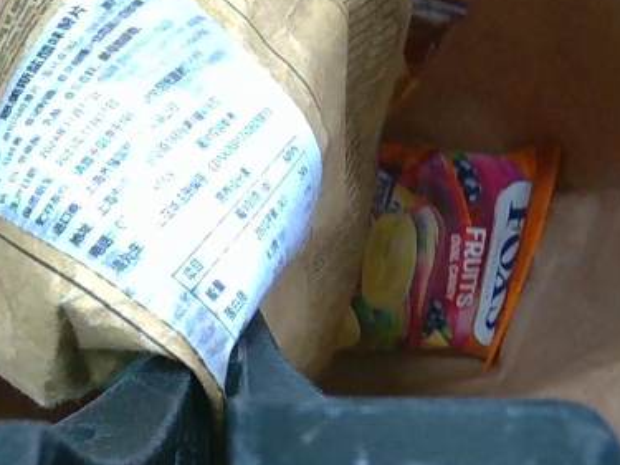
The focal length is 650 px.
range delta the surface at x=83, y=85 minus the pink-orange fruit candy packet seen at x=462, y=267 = -24.8 centimetres
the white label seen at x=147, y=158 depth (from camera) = 11.2 centimetres
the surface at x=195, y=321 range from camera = 10.3 centimetres
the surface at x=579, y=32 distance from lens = 25.1 centimetres
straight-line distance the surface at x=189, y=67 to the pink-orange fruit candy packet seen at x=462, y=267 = 26.9 centimetres
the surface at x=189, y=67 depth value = 12.2 centimetres
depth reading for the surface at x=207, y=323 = 10.5 centimetres
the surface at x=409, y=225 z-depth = 35.5 centimetres
